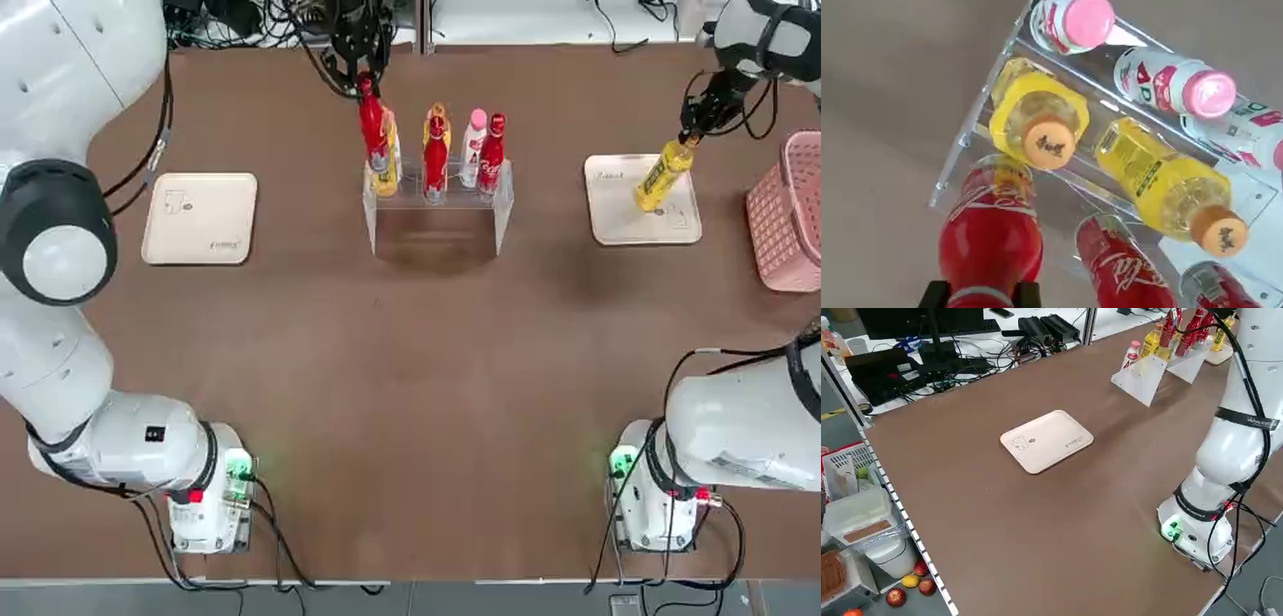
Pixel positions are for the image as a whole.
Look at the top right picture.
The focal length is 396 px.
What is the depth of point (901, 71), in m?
0.506
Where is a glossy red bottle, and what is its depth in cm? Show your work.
Position in the image: (989, 245)
Edge pixels: (942, 275), (1036, 277)
Size in the image = √((1036 − 942)² + (277 − 275)²) = 94 px
Physical size ≈ 3.9 cm
Distance = focal length × physical size / size in the image = 396 × 3.9 / 94 = 16.4 cm
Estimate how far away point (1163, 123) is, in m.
0.519
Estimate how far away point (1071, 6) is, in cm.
30.0
